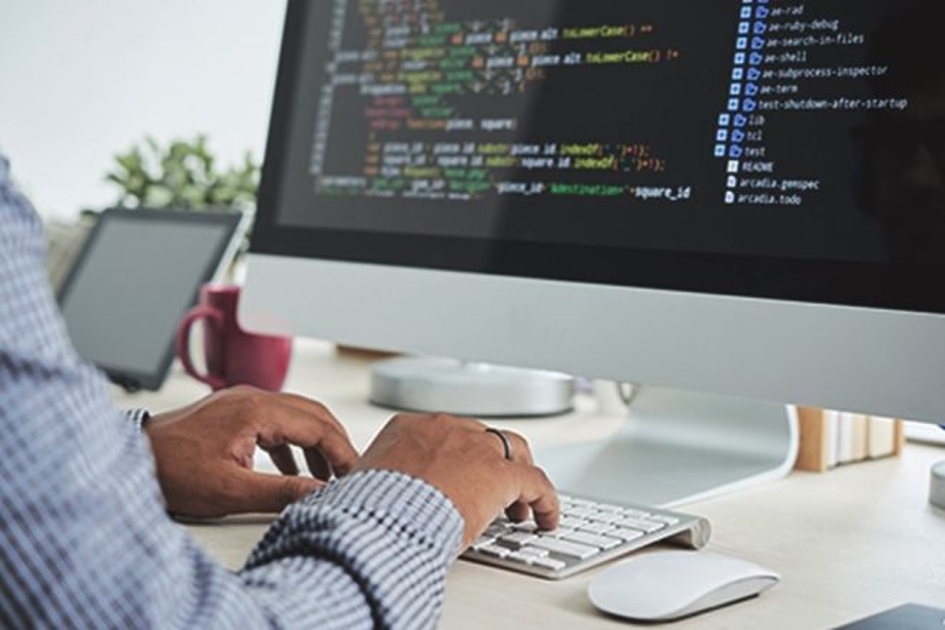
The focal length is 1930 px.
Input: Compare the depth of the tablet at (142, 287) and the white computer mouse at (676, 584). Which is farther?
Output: tablet
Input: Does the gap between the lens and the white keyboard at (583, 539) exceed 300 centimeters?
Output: No.
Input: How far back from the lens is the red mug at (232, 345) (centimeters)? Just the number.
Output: 172.5
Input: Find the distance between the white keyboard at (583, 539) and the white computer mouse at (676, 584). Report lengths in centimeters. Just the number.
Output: 11.6
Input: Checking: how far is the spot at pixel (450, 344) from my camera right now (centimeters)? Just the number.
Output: 139.6
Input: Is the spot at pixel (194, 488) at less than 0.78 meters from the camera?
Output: No.
